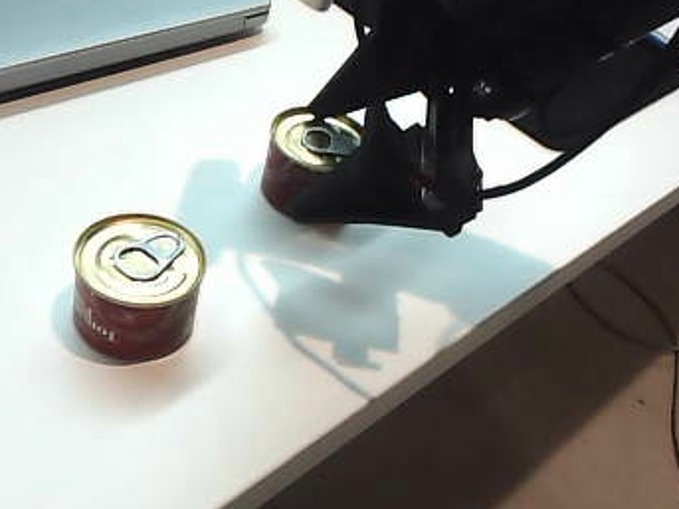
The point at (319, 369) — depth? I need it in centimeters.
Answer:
39.8 centimeters
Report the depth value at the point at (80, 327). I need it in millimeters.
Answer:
378 millimeters
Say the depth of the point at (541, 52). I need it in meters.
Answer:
0.362 meters
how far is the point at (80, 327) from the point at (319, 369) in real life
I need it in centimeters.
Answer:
10.5 centimeters
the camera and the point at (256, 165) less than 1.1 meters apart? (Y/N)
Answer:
Y
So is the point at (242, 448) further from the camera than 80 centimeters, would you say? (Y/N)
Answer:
N
